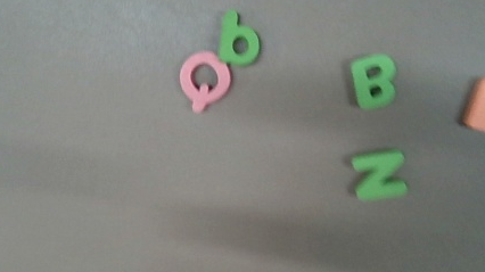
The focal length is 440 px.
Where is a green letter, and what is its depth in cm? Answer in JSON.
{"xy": [377, 186], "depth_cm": 29.0}
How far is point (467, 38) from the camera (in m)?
0.266
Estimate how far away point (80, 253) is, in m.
0.339
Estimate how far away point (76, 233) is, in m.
0.336
